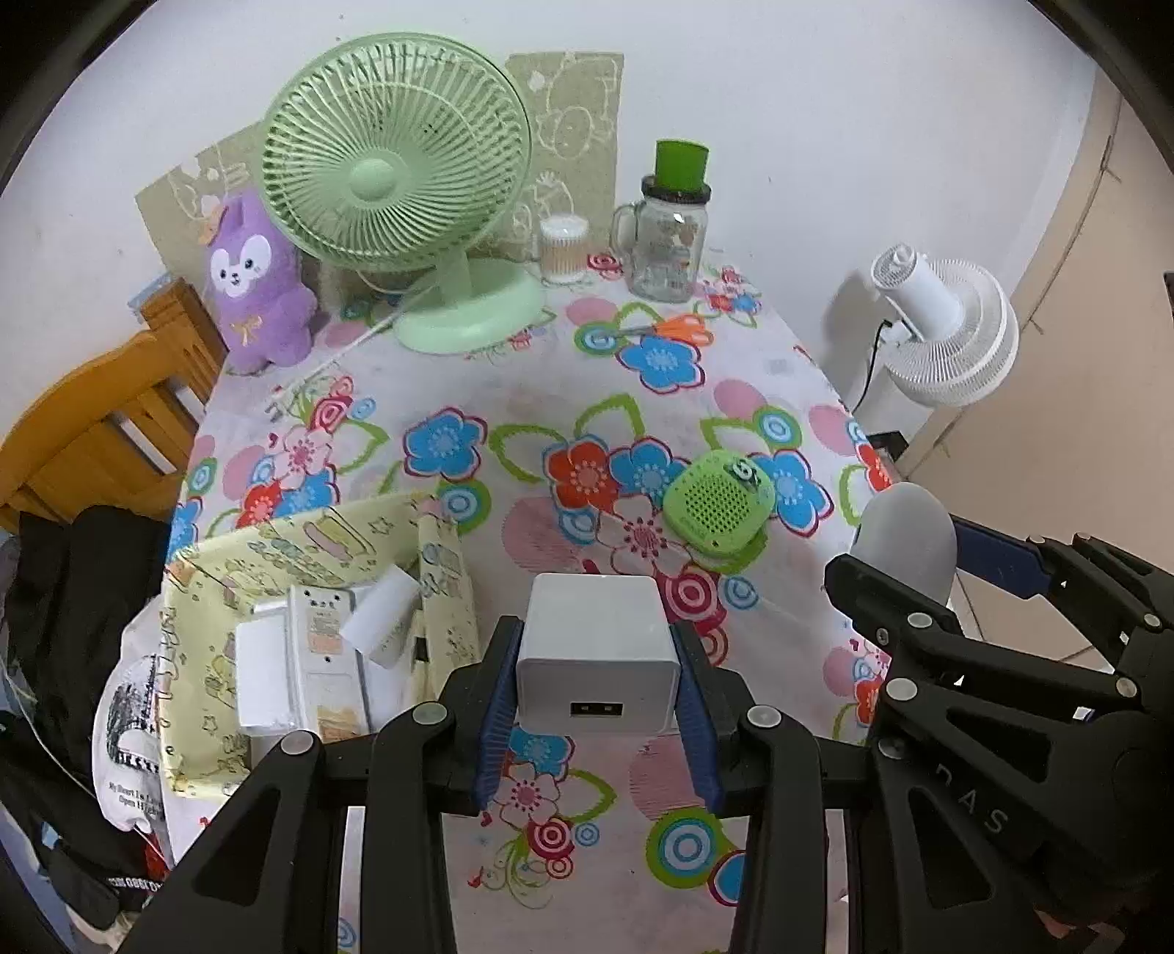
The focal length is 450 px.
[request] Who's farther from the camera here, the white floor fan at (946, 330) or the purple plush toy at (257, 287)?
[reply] the white floor fan
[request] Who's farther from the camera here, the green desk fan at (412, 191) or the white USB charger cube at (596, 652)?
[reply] the green desk fan
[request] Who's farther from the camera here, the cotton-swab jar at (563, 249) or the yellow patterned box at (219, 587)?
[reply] the cotton-swab jar
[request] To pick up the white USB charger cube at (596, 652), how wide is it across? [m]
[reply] roughly 0.037 m
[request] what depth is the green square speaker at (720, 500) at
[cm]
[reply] roughly 33.5 cm
